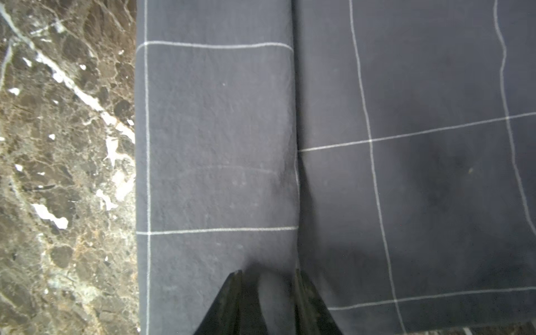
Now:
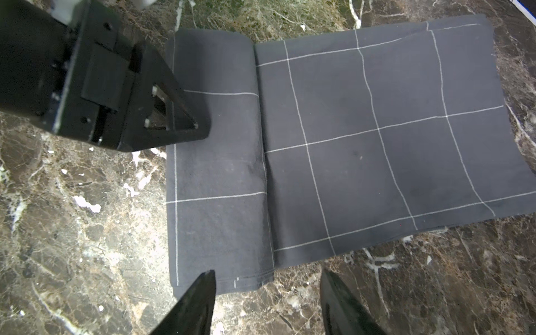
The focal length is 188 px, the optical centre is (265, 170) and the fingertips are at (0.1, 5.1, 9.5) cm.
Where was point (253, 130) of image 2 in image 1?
[282, 115]
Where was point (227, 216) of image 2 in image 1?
[232, 264]
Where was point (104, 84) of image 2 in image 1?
out of view
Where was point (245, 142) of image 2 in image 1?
[268, 136]
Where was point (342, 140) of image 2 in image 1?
[437, 136]
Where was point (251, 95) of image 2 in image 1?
[280, 48]
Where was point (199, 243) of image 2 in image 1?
[183, 307]
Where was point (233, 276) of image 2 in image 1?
out of view
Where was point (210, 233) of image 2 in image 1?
[202, 291]
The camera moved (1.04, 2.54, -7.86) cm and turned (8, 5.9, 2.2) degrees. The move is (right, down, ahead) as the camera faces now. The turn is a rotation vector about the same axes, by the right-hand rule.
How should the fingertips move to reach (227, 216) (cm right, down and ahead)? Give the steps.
In image 1: (232, 264)
Lens distortion: small
Without the rotation = (232, 264) rotated by (-8, -5.9, -2.2) degrees = (212, 304)
Shift in y = 304 - 216 = 88 px
Pixels from centre = 304 - 170 = 134 px
Depth = (focal length * move down - pixels from centre * move ahead) / shift = (188 * 2.54 - 134 * (-7.86)) / 88 = (477.52 - (-1053.24)) / 88 = 1530.76 / 88 = 17.4 cm
Right of the camera: about -3.5 cm
Down from the camera: about 4.0 cm
From the fingertips = (right, down, depth) - fingertips = (-3.5, 4.0, 17.4) - (0.1, 5.1, 9.5) = (-3.6, -1.1, 7.9) cm
Between the fingers? no
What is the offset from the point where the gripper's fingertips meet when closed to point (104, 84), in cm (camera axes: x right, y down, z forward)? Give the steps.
In image 1: out of view, so can't triangulate
Depth: about 10.5 cm
Right of the camera: about -9.0 cm
Down from the camera: about -4.5 cm
From the fingertips = (right, down, depth) - fingertips = (-9.0, -4.5, 10.5) - (0.1, 5.1, 9.5) = (-9.1, -9.6, 1.0) cm
Between the fingers? no
